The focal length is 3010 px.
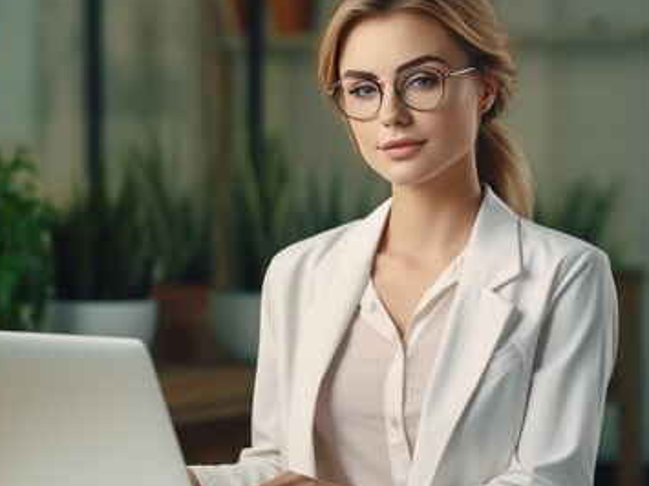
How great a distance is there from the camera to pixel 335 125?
1163 centimetres

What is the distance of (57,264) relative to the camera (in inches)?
318

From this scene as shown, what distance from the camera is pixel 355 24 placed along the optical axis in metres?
3.70

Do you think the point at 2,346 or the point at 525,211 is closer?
the point at 2,346

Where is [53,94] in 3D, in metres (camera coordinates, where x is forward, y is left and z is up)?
(10.88, 0.98, 0.54)

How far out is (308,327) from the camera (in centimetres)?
379

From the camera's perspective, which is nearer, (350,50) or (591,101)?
(350,50)

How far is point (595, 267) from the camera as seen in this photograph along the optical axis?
3.55m

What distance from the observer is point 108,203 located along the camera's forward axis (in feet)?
26.7

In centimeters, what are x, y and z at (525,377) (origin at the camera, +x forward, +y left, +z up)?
(349, -23, -16)

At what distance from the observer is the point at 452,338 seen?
354cm

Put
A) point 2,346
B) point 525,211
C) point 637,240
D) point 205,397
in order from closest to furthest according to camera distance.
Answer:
point 2,346
point 525,211
point 205,397
point 637,240

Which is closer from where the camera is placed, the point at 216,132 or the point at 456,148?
the point at 456,148

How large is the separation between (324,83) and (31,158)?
6915mm

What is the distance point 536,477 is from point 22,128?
24.5 feet

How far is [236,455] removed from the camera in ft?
23.5

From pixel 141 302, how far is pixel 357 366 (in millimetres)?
4345

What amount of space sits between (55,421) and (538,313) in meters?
0.63

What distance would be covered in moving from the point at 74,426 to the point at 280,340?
0.69 metres

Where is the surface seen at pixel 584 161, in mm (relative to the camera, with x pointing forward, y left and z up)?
(10528, -904, 284)

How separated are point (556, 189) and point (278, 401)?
6814 millimetres

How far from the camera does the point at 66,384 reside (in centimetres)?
314

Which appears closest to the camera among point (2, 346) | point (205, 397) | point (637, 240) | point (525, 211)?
point (2, 346)
